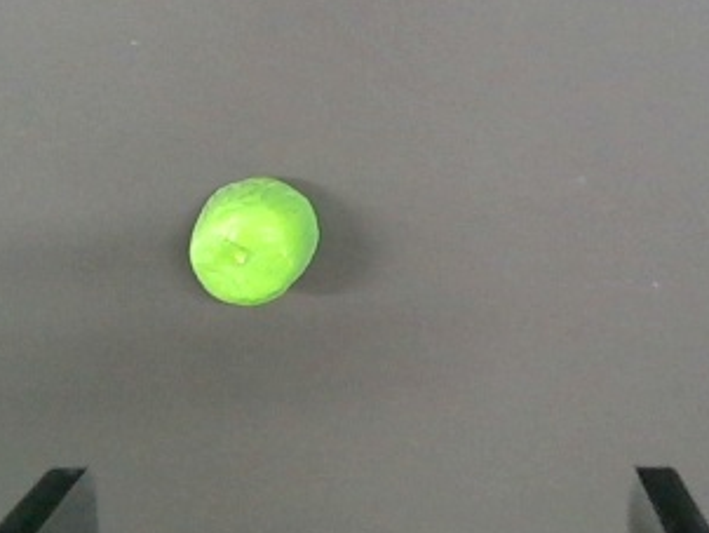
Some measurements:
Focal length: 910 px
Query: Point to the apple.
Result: column 254, row 243
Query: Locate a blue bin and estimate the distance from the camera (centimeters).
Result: This photo doesn't show any blue bin.
